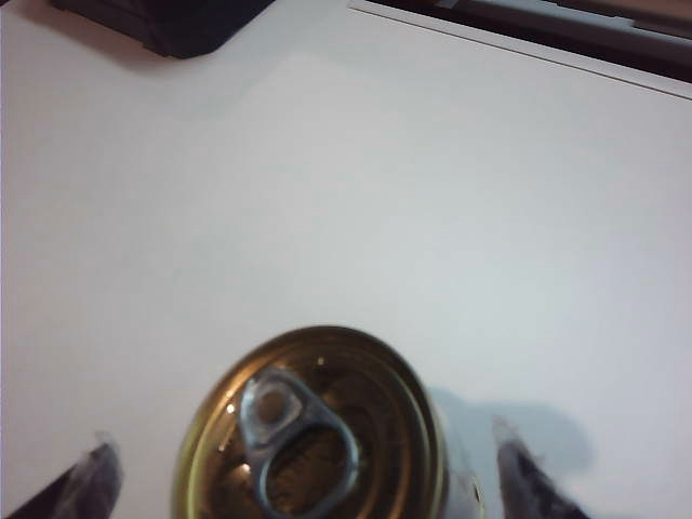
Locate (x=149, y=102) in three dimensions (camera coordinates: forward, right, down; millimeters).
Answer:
(484, -198, -153)

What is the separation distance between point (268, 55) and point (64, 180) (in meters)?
0.222

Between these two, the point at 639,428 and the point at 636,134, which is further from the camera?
the point at 636,134

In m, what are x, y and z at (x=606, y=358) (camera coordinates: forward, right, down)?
(0.261, 0.134, 0.053)

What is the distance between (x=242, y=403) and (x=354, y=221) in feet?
0.829

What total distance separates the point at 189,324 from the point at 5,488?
145 mm

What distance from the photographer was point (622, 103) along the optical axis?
0.349 meters

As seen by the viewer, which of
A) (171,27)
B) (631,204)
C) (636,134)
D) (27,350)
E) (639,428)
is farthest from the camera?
(171,27)

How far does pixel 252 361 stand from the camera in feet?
0.352

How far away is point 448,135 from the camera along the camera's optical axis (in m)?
0.371

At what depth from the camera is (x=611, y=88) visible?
35.9cm

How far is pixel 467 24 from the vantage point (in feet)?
1.433

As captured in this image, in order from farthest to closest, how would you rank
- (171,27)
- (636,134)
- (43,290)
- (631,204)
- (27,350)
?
1. (171,27)
2. (43,290)
3. (27,350)
4. (636,134)
5. (631,204)

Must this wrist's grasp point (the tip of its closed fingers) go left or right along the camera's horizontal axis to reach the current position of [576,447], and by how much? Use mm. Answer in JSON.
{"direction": "right", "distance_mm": 119}

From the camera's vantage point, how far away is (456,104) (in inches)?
15.23

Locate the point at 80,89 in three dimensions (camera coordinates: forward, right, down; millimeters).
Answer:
(527, -290, -180)

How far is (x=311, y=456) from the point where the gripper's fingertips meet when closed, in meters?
0.003

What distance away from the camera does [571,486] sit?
23.4 centimetres

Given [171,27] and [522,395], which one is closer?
[522,395]

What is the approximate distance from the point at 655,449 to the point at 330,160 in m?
0.278

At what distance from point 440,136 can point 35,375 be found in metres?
0.336

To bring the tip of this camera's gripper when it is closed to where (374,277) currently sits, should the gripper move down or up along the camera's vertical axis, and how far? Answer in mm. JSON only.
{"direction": "up", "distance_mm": 25}

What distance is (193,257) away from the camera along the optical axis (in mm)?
365

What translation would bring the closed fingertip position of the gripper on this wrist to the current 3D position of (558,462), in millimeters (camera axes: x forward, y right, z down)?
(145, 109, 62)

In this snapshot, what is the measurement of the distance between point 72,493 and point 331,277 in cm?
25.2

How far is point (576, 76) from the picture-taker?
14.69 inches

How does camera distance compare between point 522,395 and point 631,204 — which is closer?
point 522,395
